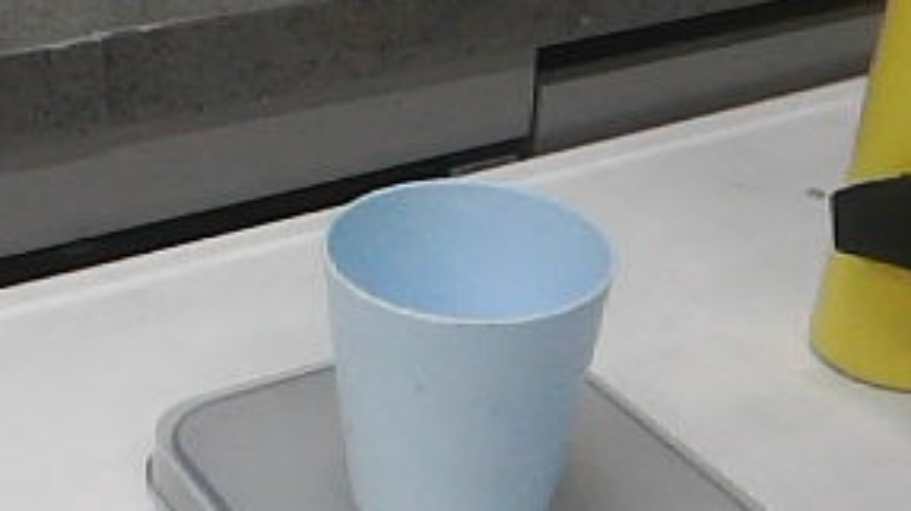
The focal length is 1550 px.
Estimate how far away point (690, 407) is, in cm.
56.0
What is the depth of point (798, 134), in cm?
77.3
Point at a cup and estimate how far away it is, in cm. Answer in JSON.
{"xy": [465, 284], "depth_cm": 44.4}
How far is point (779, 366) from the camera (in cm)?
58.8
